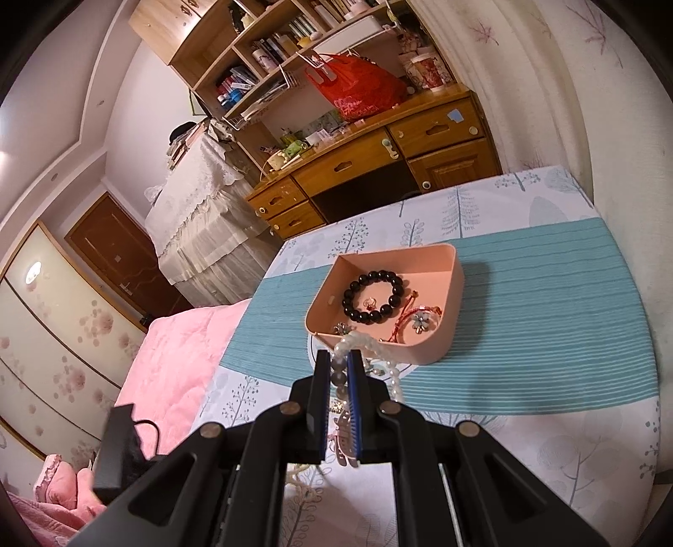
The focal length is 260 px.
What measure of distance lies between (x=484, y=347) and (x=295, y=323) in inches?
11.31

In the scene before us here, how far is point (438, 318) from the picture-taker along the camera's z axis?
0.26 meters

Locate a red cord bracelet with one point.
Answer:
(400, 322)

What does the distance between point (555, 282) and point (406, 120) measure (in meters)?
0.81

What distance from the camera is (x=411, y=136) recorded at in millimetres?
789

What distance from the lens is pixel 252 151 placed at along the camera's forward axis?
4.286 ft

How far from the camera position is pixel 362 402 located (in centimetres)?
8.4

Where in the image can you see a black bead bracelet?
(374, 297)

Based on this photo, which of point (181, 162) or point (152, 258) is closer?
point (181, 162)

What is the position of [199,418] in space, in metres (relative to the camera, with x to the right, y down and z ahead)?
(-0.263, 0.245, 0.394)

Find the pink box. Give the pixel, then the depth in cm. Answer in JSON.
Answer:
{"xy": [457, 290], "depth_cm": 24.6}

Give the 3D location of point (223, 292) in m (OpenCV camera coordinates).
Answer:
(-0.884, 0.020, 1.858)

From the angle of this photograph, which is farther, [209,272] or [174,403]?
[209,272]

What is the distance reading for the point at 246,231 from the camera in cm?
138.0

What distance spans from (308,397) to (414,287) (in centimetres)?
25.4

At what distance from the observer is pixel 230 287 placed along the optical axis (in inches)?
69.81

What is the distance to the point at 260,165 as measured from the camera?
1.36 meters

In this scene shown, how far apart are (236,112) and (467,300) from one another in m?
1.48

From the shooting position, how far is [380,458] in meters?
0.07

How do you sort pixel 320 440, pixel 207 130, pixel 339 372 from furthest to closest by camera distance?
pixel 207 130, pixel 339 372, pixel 320 440

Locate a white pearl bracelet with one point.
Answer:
(379,354)
